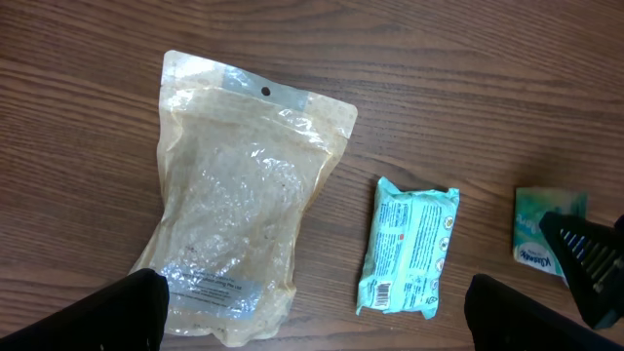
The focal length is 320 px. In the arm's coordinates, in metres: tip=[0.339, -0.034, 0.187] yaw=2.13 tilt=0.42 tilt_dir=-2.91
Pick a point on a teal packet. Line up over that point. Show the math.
Teal packet: pixel (414, 214)
Going straight down, the gripper lands at: (282, 207)
Gap right in the image ≈ 0.115 m
Gap up in the image ≈ -0.009 m
Image right, in the arm's axes = (cos(yaw), sin(yaw)) = (cos(2.13), sin(2.13)) = (-0.531, 0.848)
Image up, in the arm's axes = (-sin(yaw), cos(yaw)) = (-0.848, -0.531)
Move = gap right * image right + gap up * image up = 0.115 * (-0.531, 0.848) + (-0.009) * (-0.848, -0.531) = (-0.053, 0.102) m
New position = tip + move = (0.339, -0.034) + (-0.053, 0.102) = (0.286, 0.068) m
Distance to move = sqrt((-0.053)^2 + 0.102^2) = 0.115 m
Already lined up (within 0.02 m)? 0.115 >= 0.02, so no
